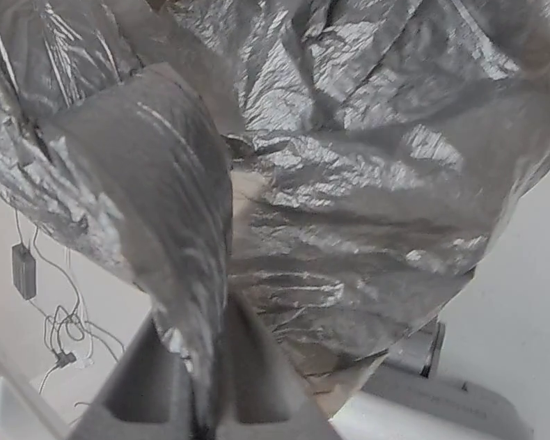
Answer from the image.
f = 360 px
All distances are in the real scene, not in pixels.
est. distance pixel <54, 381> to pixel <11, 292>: 0.41 meters.
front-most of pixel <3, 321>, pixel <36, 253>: Pixel <36, 253>.
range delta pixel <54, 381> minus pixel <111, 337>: 0.34 meters.
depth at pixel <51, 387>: 1.33 meters.
